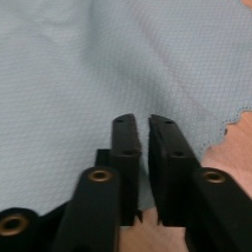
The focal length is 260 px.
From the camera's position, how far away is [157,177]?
0.278 feet

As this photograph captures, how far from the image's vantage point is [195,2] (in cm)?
17.5

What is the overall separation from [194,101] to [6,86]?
0.327 ft

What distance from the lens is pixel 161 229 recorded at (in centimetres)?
11.1

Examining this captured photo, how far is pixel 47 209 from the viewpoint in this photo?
93mm

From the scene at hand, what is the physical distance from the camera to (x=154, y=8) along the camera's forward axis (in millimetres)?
170

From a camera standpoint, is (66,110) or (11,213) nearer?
(11,213)

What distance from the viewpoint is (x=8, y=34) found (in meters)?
0.151

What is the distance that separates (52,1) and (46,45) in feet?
0.121

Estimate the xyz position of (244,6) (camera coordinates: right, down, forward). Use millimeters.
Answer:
(81, -82, 177)

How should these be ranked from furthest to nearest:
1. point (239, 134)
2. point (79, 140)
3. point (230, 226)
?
point (239, 134), point (79, 140), point (230, 226)

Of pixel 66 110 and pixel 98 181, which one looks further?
pixel 66 110

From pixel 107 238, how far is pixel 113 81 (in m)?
0.101

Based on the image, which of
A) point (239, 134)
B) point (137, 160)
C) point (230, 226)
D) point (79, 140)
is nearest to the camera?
point (230, 226)

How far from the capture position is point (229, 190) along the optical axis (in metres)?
0.065

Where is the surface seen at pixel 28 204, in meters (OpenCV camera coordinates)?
(-0.036, 0.029, 0.093)

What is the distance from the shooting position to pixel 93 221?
0.181 ft

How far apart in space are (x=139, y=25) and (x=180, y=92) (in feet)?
0.198

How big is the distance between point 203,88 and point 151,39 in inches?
1.71

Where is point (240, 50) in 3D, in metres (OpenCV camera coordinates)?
(0.071, -0.047, 0.160)

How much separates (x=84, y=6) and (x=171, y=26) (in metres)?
0.058

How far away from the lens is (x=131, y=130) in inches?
3.61

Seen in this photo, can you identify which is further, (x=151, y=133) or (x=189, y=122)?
(x=189, y=122)
